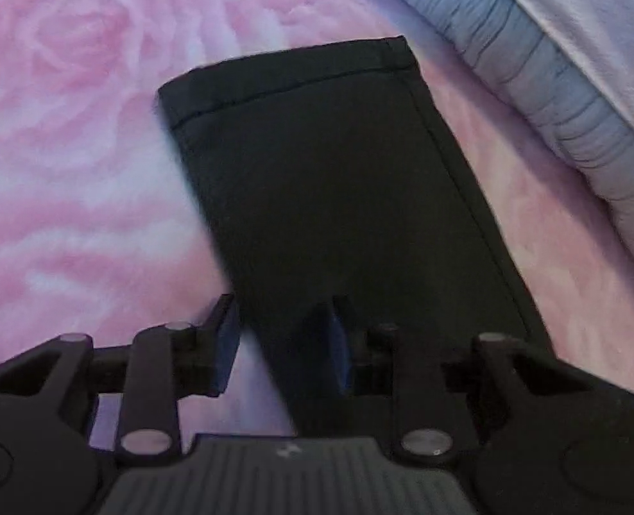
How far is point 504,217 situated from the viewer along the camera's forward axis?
0.29m

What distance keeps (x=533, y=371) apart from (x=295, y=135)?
14.8 cm

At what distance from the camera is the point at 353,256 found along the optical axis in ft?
0.66

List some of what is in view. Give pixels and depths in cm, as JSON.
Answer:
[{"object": "pink rose bedspread", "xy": [13, 39], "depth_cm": 15.7}]

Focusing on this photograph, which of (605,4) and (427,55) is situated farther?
(427,55)

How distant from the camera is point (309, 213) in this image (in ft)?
0.66

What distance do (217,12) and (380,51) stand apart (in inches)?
3.44

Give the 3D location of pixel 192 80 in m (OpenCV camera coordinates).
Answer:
(-0.052, -0.073, 0.187)

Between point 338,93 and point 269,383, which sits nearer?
point 269,383

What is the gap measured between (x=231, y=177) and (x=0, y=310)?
103 millimetres

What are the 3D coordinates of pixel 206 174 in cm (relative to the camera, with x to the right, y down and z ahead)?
(-4.3, -3.2, 18.5)

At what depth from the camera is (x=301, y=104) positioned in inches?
8.29

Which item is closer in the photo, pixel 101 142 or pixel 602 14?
pixel 101 142

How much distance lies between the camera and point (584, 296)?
12.78 inches

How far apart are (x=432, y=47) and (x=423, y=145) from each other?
9.9 centimetres

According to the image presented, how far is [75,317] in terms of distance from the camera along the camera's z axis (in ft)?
0.51

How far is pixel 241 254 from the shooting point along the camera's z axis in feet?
0.61

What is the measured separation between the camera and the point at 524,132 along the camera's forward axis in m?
0.32
